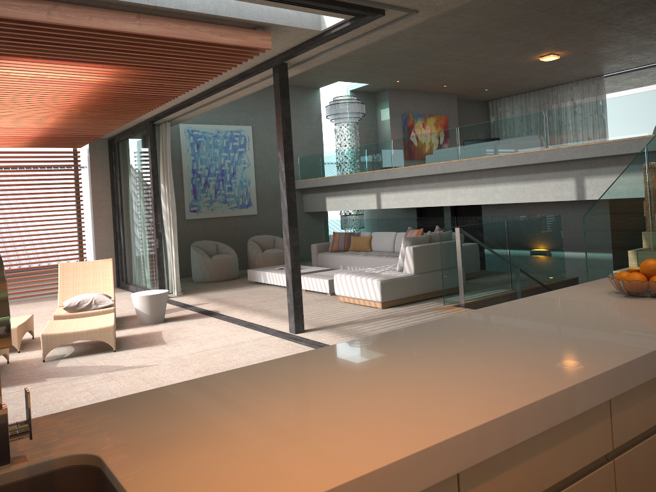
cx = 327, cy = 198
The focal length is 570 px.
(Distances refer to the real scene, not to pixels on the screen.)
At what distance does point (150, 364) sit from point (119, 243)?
640 centimetres

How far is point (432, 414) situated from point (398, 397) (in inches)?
5.5

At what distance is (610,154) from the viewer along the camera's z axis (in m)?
7.35

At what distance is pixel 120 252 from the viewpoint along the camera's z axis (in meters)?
11.2

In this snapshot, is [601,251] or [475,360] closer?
[475,360]

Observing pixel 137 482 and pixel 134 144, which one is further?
pixel 134 144

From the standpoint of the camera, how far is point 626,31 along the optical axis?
1081 cm

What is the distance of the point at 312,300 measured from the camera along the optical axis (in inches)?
323

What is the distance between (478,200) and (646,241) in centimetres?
364

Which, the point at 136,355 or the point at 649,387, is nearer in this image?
the point at 649,387

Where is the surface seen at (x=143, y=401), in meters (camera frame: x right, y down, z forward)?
(-0.49, 0.54, 1.50)

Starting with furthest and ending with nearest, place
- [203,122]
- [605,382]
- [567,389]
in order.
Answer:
[203,122] → [605,382] → [567,389]

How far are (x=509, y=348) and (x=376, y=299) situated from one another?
545 cm

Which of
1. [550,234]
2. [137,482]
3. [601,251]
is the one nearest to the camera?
[137,482]

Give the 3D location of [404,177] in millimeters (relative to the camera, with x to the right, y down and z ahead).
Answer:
(1447, -391, 10701)

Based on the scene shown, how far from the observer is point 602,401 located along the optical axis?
1494 millimetres

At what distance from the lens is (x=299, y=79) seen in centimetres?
1313

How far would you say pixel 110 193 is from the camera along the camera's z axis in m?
11.2

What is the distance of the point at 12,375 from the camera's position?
17.3 feet

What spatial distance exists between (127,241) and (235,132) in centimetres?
364

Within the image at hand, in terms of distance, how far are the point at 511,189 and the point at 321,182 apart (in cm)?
484

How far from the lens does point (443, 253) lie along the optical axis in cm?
722

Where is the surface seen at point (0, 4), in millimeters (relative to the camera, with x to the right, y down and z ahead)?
(-2154, -1280, 3728)
